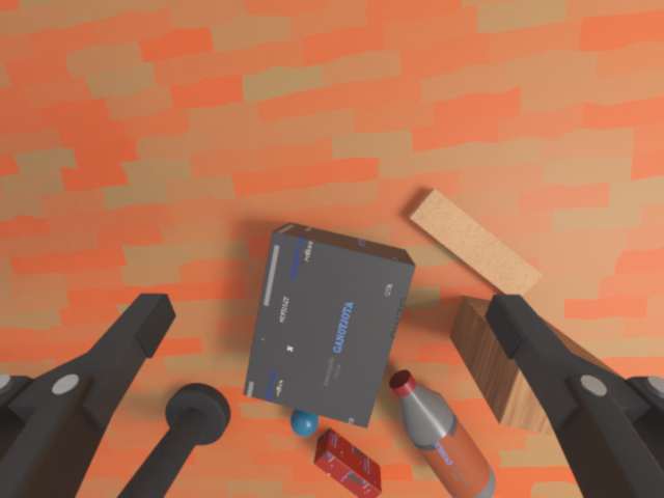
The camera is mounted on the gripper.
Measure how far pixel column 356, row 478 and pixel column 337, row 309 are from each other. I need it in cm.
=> 25.2 centimeters.
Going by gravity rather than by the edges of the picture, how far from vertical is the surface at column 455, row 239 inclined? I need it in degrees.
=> 90°.
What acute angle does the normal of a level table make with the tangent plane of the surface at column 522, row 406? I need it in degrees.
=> 90°.
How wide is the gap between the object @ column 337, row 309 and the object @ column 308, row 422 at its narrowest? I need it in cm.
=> 4.4 centimeters.
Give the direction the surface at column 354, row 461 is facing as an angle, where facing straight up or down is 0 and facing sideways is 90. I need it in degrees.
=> 90°.
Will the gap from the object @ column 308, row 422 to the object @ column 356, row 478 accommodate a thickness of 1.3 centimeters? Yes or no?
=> Yes.
